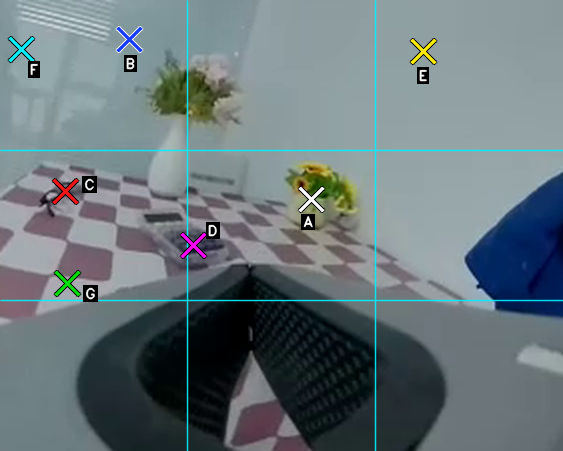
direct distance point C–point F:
32 in
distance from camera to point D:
17 in
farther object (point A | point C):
Point A
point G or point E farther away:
Point E
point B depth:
35 in
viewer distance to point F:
29 in
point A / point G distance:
22 in
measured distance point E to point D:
27 in
